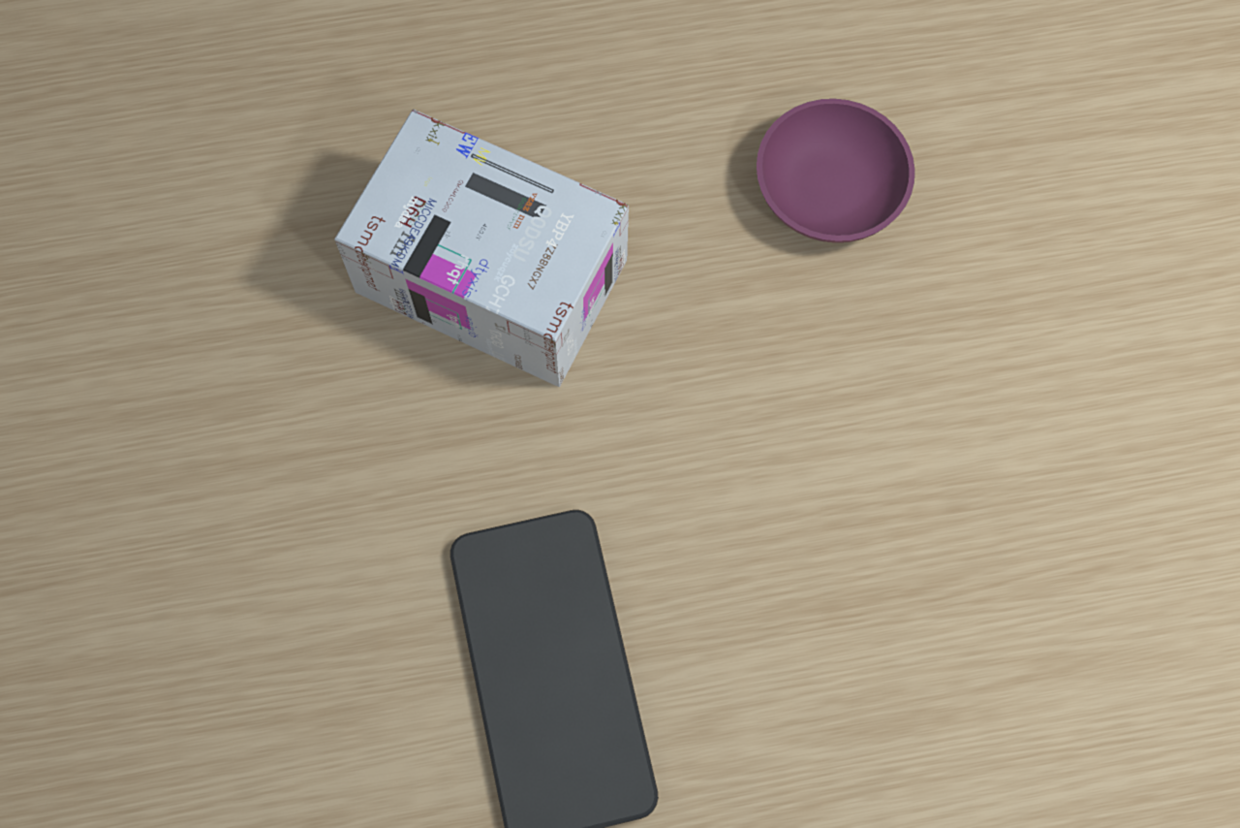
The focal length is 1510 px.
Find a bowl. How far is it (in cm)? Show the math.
Location: (835, 170)
Edge pixels: (757, 171), (914, 171)
Apparent size = 914 − 757 = 157 px
True size ≈ 8.1 cm
Distance = focal length × true size / apparent size = 1510 × 8.1 / 157 = 77.9 cm
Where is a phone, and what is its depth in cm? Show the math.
Location: (552, 675)
Edge pixels: (477, 693), (627, 660)
Apparent size = √((627 − 477)² + (693 − 660)²) = 154 px
True size ≈ 7.2 cm
Distance = focal length × true size / apparent size = 1510 × 7.2 / 154 = 70.6 cm
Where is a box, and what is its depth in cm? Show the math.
Location: (484, 246)
Edge pixels: (365, 189), (604, 301)
Apparent size = √((604 − 365)² + (301 − 189)²) = 264 px
True size ≈ 13.0 cm
Distance = focal length × true size / apparent size = 1510 × 13.0 / 264 = 74.4 cm
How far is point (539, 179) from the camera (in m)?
0.730
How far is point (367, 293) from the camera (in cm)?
77.3
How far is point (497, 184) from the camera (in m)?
0.729
